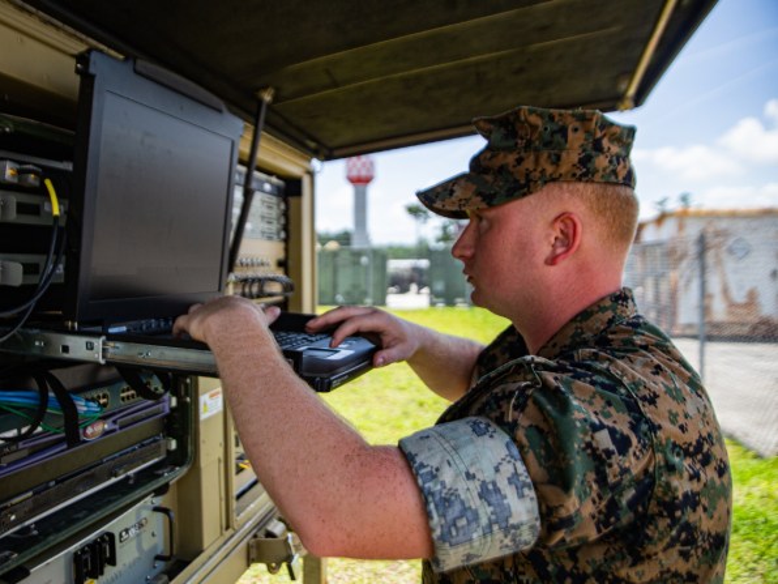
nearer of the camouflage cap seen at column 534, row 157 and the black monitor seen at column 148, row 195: camouflage cap
